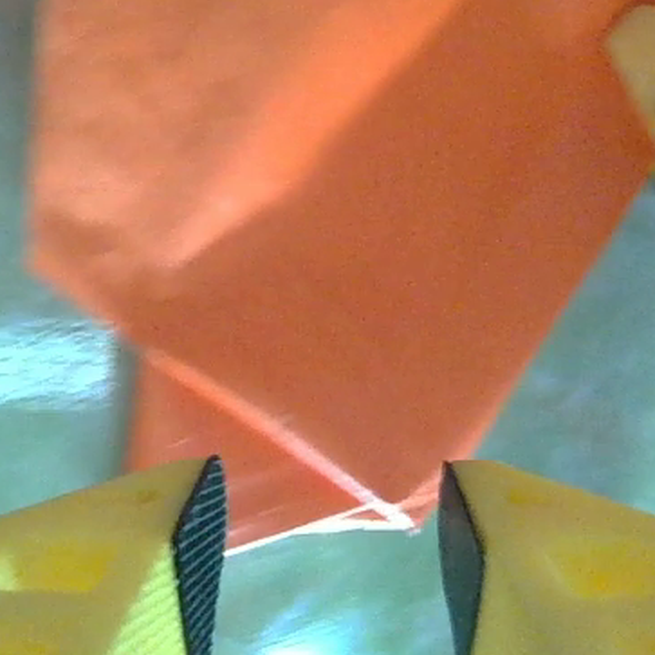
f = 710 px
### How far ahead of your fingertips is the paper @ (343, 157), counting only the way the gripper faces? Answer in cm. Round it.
11

